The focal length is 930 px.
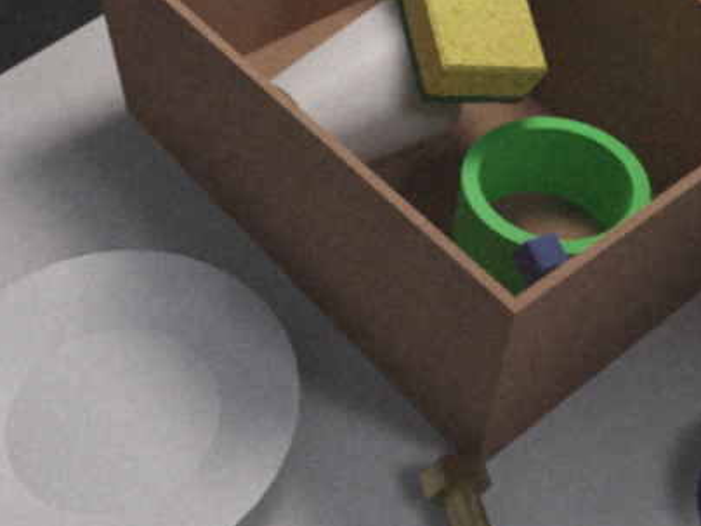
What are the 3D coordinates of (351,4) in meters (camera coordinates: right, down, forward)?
(0.001, -0.171, 0.615)

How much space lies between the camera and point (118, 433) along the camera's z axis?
415mm

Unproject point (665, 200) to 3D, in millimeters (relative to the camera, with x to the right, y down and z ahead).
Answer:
(119, -24, 348)

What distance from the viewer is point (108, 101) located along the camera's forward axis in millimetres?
559

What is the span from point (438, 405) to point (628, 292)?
0.313 feet

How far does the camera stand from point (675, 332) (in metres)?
0.456

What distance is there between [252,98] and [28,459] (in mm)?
185

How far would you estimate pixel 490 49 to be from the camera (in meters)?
0.442

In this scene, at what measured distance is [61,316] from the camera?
448mm

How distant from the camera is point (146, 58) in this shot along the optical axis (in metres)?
0.482

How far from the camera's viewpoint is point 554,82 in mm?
536

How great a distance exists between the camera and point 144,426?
1.370 ft

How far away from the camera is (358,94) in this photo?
463mm

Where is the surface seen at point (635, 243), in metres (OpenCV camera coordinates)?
(0.110, -0.007, 0.353)
